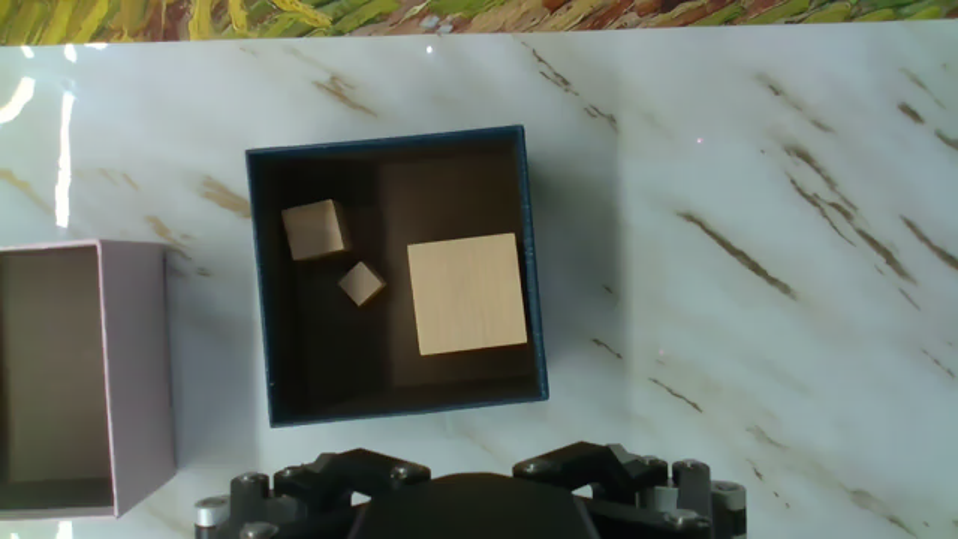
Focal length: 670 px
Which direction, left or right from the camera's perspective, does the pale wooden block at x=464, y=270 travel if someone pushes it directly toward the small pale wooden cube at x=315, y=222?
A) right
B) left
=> B) left
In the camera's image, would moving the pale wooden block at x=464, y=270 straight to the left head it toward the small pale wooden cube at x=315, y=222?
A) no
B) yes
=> B) yes
